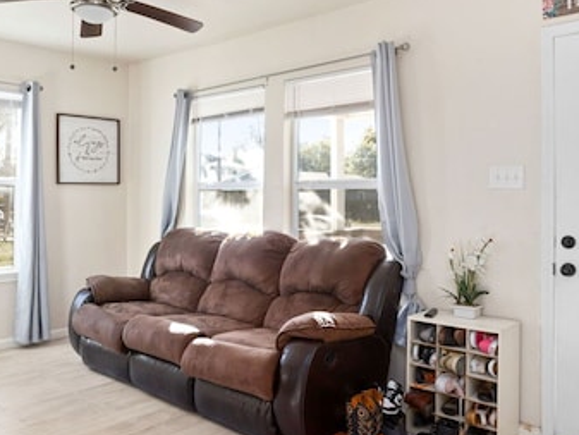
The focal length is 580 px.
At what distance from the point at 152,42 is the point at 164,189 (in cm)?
128

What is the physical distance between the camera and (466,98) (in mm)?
3353

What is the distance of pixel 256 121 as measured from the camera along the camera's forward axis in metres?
4.61

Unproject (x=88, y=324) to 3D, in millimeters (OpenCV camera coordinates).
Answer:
(-1390, 730, 4042)

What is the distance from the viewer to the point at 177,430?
322 centimetres

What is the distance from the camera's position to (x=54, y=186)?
200 inches

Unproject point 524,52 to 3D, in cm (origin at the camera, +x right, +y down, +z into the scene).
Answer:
(126, -89, 312)

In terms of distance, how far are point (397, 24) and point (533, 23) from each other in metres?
0.84

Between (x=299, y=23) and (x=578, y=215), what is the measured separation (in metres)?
2.32

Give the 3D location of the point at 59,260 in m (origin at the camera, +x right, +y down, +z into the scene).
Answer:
(-2.04, 0.37, 5.16)

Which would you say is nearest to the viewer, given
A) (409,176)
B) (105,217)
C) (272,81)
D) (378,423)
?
(378,423)

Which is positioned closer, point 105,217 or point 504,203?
point 504,203

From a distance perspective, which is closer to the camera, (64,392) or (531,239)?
(531,239)

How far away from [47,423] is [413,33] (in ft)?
10.3

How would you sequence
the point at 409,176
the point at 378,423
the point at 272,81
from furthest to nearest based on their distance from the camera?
the point at 272,81
the point at 409,176
the point at 378,423

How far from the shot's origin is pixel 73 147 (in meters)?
5.19

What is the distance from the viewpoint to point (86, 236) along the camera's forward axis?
535cm

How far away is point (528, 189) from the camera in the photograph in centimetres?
314

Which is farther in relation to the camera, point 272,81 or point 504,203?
point 272,81

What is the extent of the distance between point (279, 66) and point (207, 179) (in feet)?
4.11

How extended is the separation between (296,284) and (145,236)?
2.33 m

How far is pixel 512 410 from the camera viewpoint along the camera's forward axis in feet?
10.1

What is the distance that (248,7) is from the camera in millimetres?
3929
